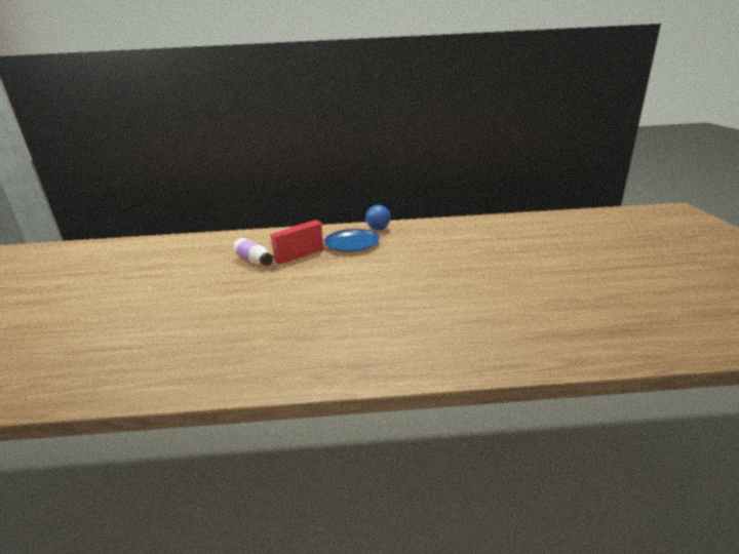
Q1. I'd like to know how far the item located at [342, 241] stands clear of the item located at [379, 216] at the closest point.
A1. roughly 0.013 m

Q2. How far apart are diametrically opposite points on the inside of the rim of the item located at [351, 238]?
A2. roughly 0.138 m

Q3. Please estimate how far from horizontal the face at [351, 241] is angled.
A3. roughly 0°

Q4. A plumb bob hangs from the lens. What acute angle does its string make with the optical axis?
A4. roughly 63°

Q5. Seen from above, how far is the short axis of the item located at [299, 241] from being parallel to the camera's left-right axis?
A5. roughly 54°

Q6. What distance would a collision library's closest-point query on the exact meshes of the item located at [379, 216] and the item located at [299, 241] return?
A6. roughly 0.150 m

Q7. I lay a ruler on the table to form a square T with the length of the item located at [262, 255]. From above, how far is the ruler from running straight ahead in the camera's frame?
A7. roughly 44°

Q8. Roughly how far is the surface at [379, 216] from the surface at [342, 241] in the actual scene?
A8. roughly 0.118 m

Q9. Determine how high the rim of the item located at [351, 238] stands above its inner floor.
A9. roughly 0.011 m

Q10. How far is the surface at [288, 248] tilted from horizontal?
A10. roughly 90°

